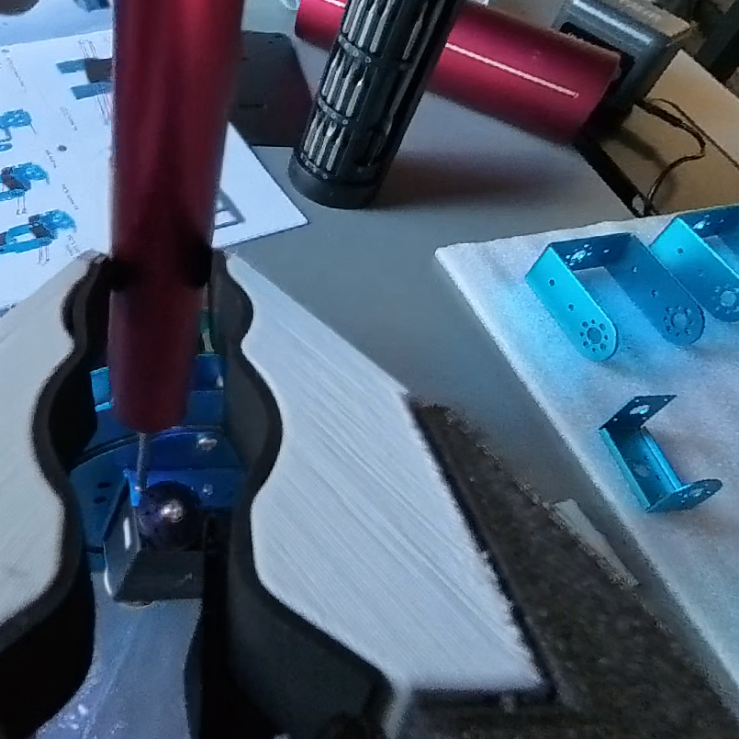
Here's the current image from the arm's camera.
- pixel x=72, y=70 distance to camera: 42.3 cm
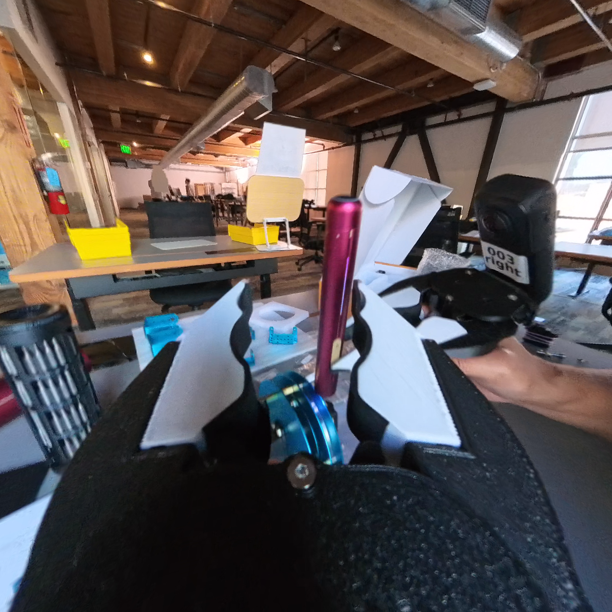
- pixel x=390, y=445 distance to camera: 6.6 cm
